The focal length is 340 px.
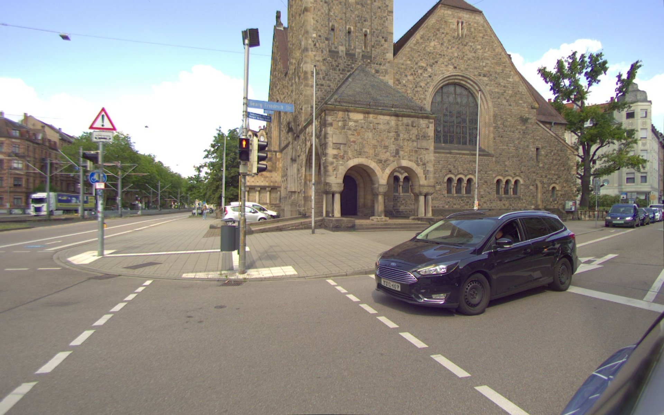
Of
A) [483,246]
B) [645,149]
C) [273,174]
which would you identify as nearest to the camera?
[483,246]

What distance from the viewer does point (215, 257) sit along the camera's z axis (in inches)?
415

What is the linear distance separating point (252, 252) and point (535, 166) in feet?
102

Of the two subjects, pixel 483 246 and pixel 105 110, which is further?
pixel 105 110

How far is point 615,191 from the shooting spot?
60.2m

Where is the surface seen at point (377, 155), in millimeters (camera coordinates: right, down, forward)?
(2908, -2697, 19990)

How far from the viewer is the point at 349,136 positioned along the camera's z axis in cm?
1947

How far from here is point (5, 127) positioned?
73539 millimetres

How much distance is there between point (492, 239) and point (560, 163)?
1425 inches

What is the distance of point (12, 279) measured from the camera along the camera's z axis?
735 centimetres

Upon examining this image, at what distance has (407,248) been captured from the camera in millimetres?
5883

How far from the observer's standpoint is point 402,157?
2043cm

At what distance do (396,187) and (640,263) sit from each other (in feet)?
65.1

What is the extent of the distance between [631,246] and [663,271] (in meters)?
6.59

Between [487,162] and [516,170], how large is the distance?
11.0 ft

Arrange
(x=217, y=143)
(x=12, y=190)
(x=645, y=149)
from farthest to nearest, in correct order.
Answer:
1. (x=12, y=190)
2. (x=645, y=149)
3. (x=217, y=143)

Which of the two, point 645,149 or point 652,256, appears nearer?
point 652,256

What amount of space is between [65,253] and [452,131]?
28.6 m

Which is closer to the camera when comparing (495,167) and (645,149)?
(495,167)

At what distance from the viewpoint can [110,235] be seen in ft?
62.6

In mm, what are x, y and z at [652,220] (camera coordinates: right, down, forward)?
(28733, 1469, 30414)

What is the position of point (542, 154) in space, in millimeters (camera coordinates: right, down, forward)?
(21332, -4679, 34036)

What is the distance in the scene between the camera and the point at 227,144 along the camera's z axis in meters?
46.9
